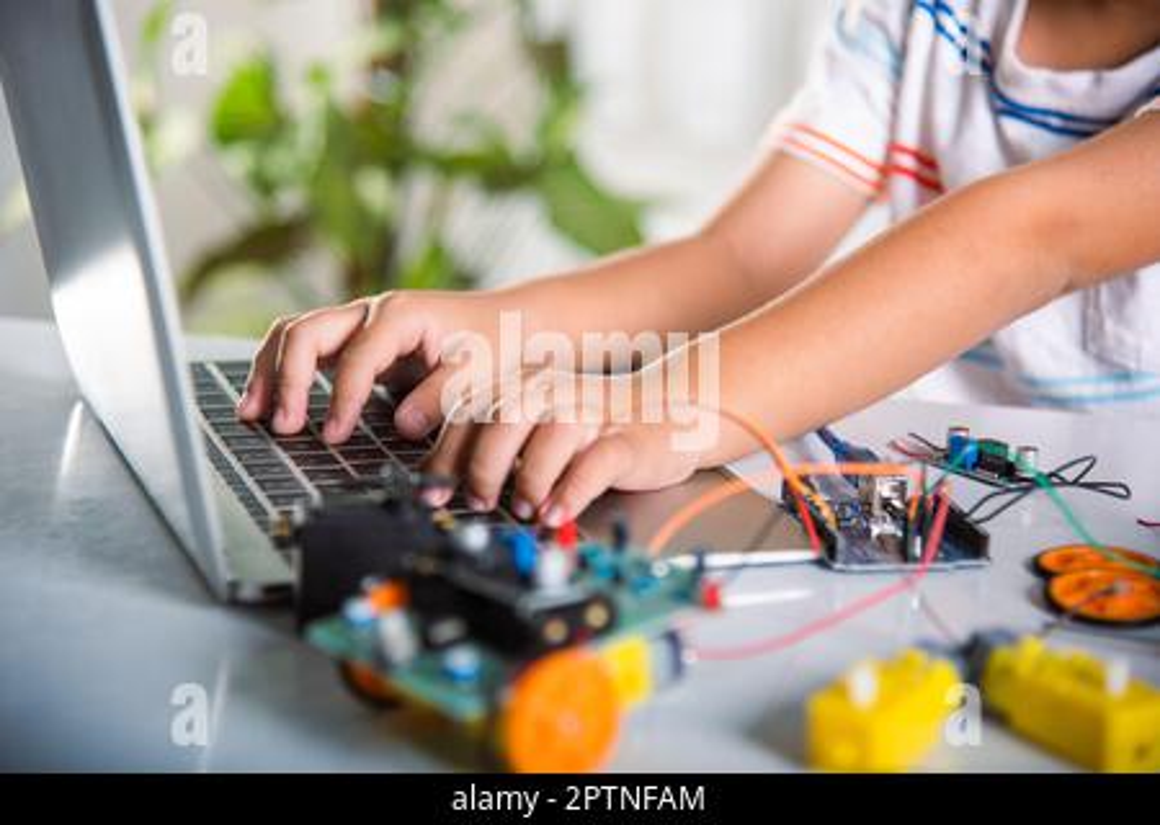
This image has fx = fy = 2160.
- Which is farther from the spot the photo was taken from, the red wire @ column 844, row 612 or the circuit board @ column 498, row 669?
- The red wire
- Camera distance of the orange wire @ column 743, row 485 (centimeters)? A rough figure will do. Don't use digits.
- Ninety-one centimetres
